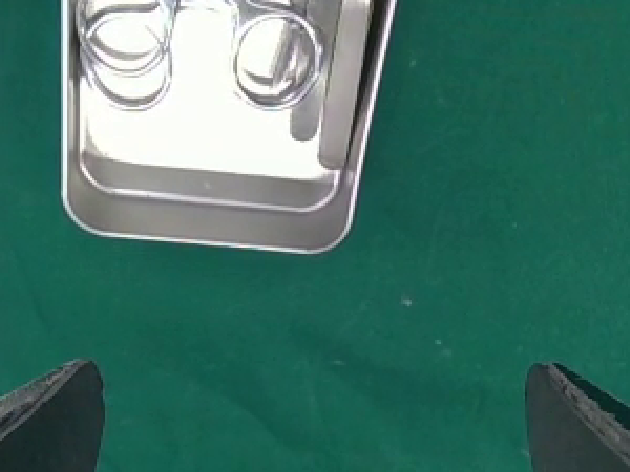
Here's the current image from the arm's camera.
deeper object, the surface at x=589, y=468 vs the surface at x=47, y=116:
surface at x=47, y=116
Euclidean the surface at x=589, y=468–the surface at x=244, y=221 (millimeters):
189
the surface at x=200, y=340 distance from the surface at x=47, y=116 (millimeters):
97
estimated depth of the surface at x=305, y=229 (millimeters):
286
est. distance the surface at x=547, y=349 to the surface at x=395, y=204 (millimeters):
93
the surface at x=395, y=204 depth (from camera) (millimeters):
290
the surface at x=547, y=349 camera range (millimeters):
326
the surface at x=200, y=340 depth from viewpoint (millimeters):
307
